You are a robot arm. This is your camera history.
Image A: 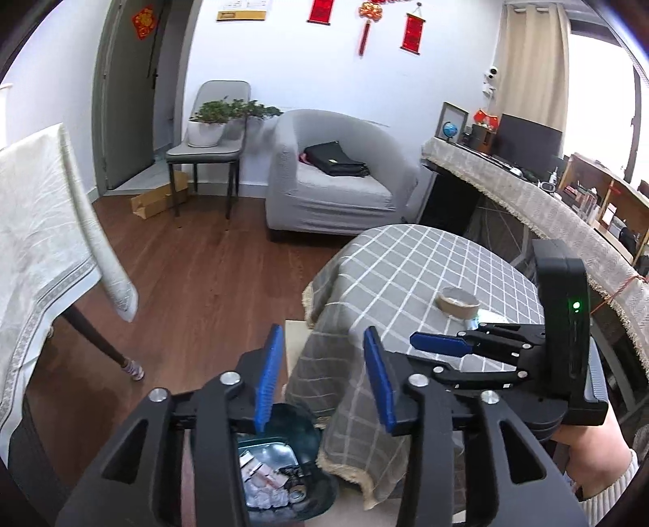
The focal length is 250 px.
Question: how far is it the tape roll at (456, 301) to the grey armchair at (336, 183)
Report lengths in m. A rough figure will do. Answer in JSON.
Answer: {"answer_m": 0.97}

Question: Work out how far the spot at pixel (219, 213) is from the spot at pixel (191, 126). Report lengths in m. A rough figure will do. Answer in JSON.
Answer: {"answer_m": 0.59}

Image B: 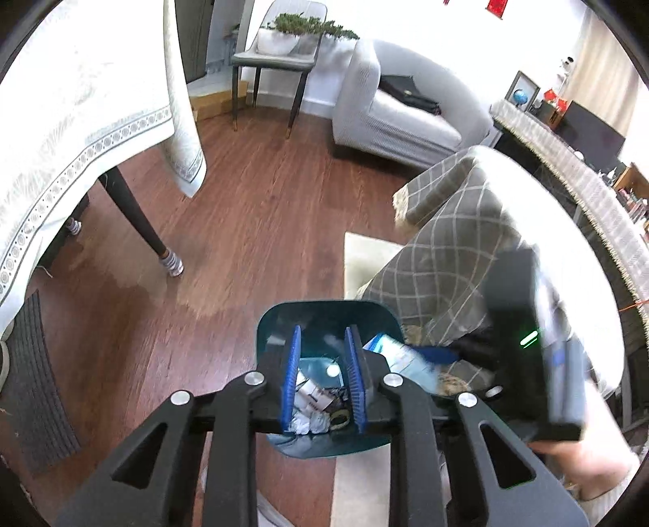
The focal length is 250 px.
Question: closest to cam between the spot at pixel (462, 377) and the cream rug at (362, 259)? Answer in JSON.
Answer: {"answer": "spot at pixel (462, 377)"}

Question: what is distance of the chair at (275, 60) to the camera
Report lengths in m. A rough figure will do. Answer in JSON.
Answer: {"answer_m": 0.85}

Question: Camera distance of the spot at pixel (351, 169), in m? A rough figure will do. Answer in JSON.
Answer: {"answer_m": 1.14}

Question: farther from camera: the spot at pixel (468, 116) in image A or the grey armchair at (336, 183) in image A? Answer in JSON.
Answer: {"answer": "spot at pixel (468, 116) in image A"}

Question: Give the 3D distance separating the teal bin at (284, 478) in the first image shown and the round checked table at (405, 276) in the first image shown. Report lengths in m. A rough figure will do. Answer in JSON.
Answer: {"answer_m": 0.56}

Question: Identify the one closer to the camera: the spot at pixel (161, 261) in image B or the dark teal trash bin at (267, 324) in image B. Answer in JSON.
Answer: {"answer": "dark teal trash bin at (267, 324) in image B"}

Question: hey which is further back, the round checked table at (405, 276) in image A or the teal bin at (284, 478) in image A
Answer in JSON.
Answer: {"answer": "teal bin"}

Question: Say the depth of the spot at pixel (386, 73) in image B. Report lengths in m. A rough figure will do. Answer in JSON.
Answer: {"answer_m": 1.08}

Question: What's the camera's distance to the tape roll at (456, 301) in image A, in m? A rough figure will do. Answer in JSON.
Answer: {"answer_m": 0.28}

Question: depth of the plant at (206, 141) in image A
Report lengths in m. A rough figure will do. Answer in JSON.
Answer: {"answer_m": 1.11}

